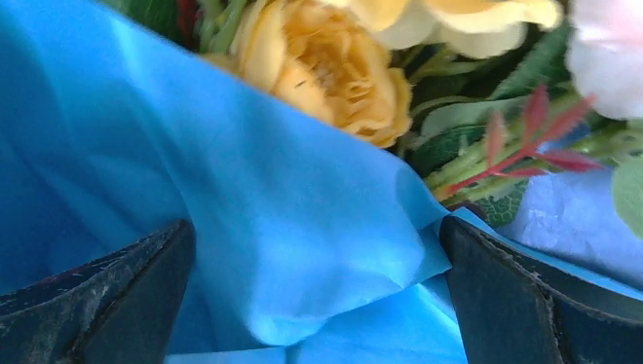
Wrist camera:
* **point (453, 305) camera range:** 13.7 centimeters.
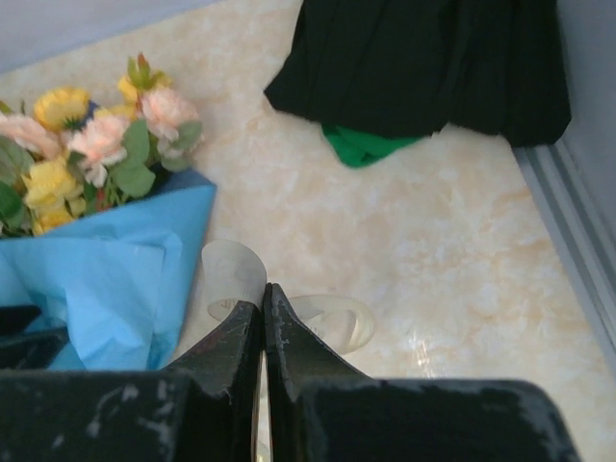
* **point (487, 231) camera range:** 40.2 centimeters.
